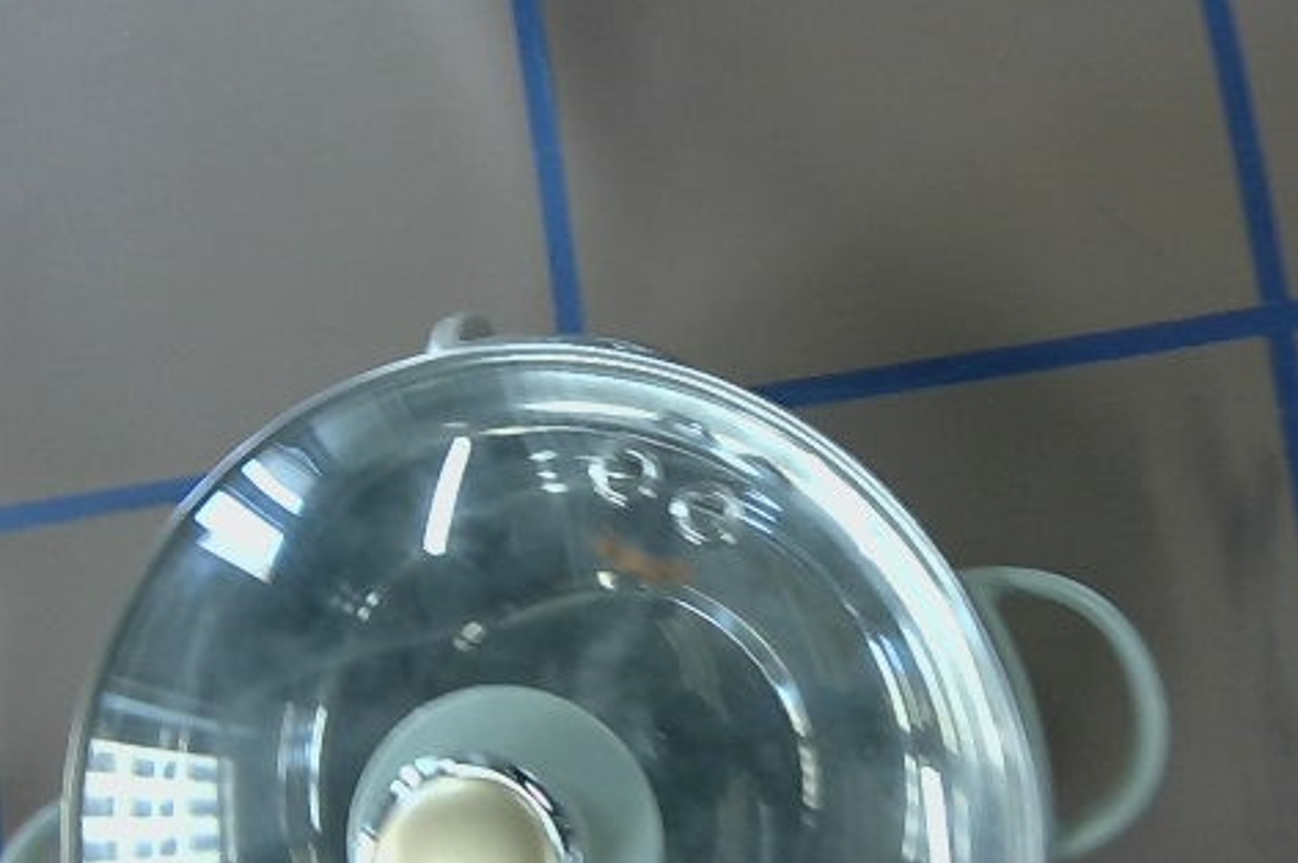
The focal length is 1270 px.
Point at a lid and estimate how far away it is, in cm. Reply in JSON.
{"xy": [741, 790], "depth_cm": 33.7}
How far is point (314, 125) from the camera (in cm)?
45.2
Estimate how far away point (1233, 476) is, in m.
0.40
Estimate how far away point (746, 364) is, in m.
0.42
